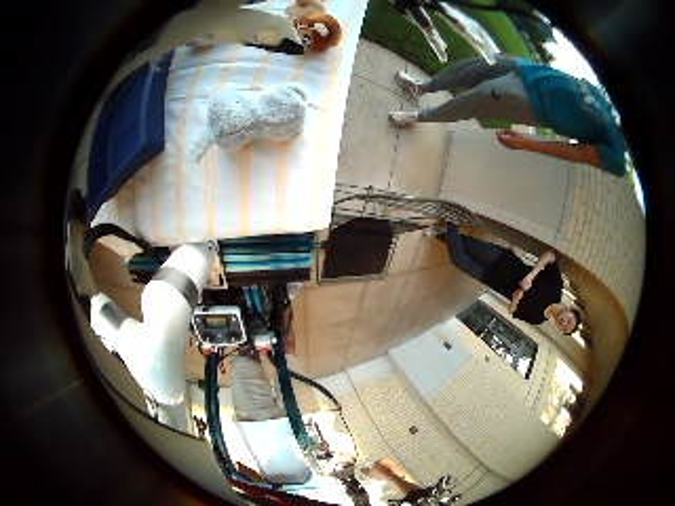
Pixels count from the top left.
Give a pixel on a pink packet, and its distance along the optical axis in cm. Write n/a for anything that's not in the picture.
n/a
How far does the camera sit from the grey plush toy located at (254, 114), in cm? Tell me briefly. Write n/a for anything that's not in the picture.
Approximately 16.4 cm.
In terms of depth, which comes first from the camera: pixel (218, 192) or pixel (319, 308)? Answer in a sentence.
The nearer one is pixel (218, 192).
